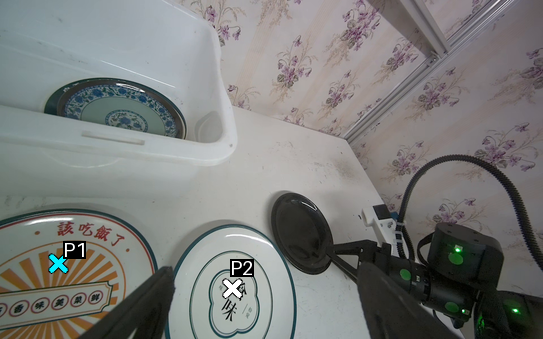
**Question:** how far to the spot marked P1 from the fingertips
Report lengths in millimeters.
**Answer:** 233 mm

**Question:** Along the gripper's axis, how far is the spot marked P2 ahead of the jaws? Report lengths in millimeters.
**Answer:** 104 mm

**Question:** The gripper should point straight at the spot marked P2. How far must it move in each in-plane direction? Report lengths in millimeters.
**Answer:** 47 mm left and 169 mm down

